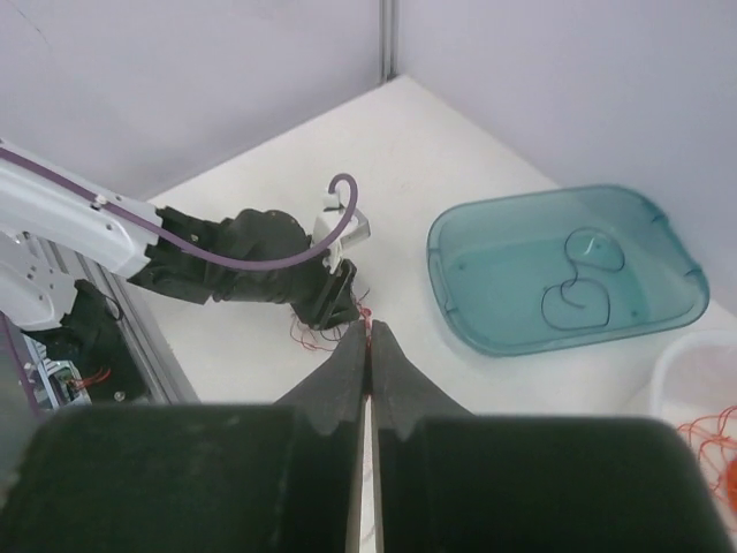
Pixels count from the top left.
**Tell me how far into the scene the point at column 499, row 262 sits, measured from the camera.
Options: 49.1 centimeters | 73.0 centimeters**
73.0 centimeters

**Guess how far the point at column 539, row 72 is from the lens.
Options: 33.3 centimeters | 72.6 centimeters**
72.6 centimeters

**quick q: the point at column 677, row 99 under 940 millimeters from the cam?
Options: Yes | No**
Yes

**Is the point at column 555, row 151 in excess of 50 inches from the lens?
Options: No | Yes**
No

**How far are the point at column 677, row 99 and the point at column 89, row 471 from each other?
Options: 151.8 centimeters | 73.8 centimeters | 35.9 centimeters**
73.8 centimeters

